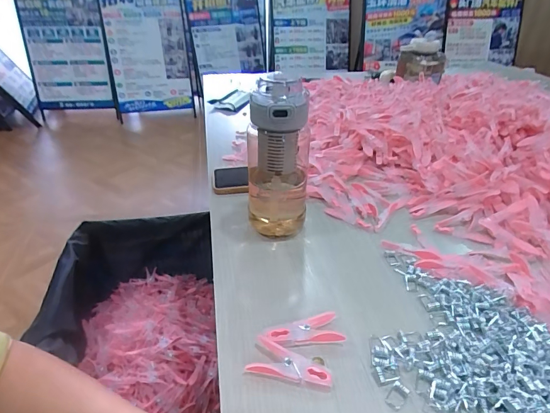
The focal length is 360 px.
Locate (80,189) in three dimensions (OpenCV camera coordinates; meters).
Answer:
(-1.139, -0.102, 2.084)

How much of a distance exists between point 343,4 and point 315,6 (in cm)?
19.5

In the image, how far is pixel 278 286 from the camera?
438mm

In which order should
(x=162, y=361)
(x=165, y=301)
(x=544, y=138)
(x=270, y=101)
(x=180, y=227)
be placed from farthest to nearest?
(x=180, y=227) → (x=165, y=301) → (x=162, y=361) → (x=544, y=138) → (x=270, y=101)

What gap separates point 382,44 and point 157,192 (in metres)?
1.53

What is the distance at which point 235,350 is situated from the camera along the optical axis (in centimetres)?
36.2

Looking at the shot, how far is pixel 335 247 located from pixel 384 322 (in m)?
0.14

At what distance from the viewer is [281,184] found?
50.3cm

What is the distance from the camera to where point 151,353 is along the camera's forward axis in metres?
0.86

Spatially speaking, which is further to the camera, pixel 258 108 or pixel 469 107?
pixel 469 107

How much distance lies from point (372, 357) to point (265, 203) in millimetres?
270

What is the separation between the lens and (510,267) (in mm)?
442

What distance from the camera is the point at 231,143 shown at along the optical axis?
79.0 cm

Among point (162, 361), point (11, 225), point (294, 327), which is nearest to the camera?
point (294, 327)

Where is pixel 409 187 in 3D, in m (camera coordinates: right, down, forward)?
(0.226, -0.032, 0.595)

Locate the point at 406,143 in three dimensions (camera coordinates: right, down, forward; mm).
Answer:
(238, -113, 642)

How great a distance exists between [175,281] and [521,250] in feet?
3.29

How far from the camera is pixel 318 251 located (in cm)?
49.0

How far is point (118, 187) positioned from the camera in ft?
6.64

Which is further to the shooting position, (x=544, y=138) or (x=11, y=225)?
(x=11, y=225)

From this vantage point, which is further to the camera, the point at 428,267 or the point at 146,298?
the point at 146,298

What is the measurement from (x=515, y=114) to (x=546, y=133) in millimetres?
71

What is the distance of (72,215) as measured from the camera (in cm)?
180.7
